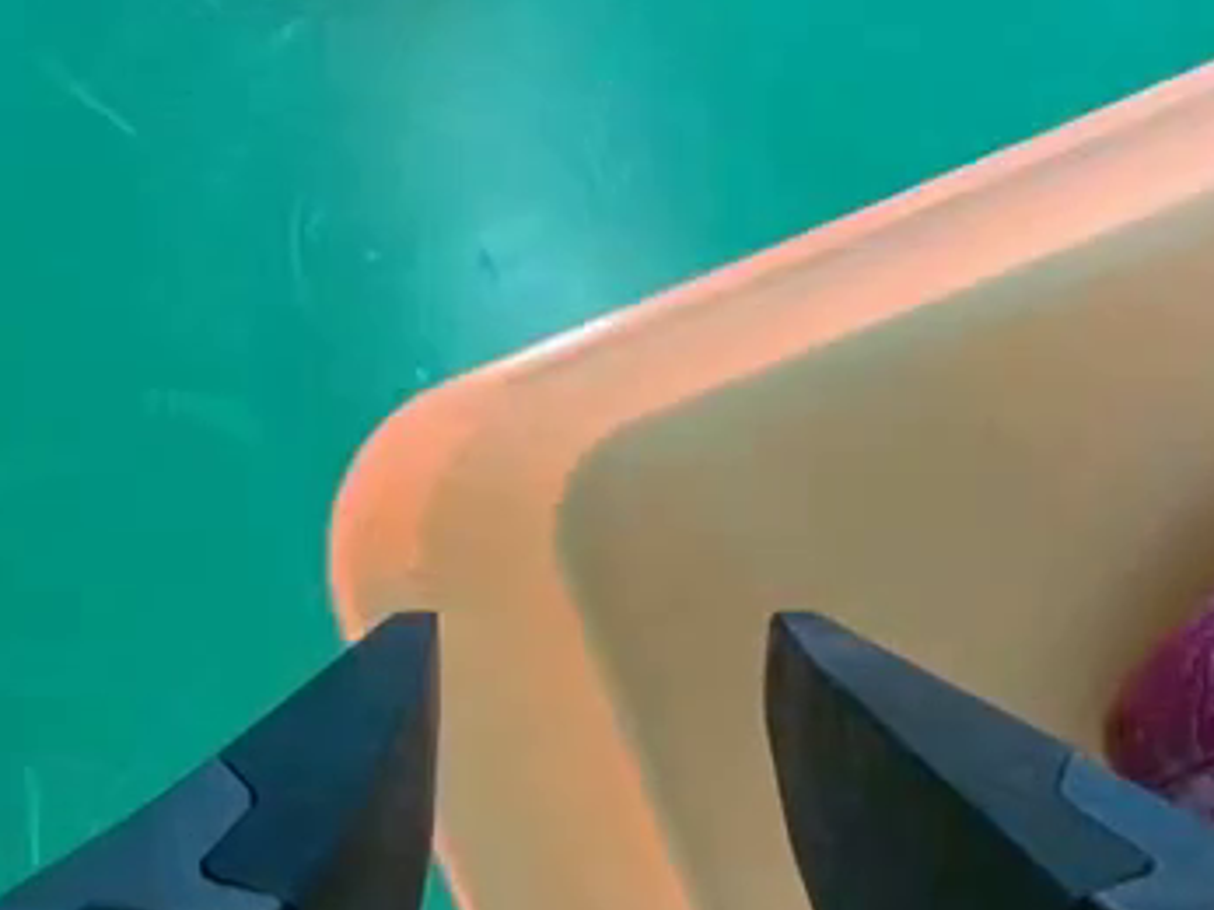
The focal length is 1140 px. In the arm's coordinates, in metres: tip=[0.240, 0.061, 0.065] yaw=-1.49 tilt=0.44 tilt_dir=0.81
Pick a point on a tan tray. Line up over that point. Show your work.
Tan tray: at (942, 432)
Spot straight below the gripper: (733, 597)
Error right in the picture ≈ 0.030 m
Error up in the picture ≈ 0.025 m
Picture right, in the arm's axes = (cos(yaw), sin(yaw)) = (cos(-1.49), sin(-1.49)) = (0.081, -0.997)
Picture up, in the arm's axes = (-sin(yaw), cos(yaw)) = (0.997, 0.081)
Move = error right × picture right + error up × picture up = 0.030 × (0.081, -0.997) + 0.025 × (0.997, 0.081) = (0.027, -0.028) m
New position = tip + move = (0.240, 0.061) + (0.027, -0.028) = (0.267, 0.033) m
Length of the move = √(0.027² + (-0.028)²) = 0.039 m
Lined up before moving (within 0.02 m)? 0.039 ≥ 0.02, so no
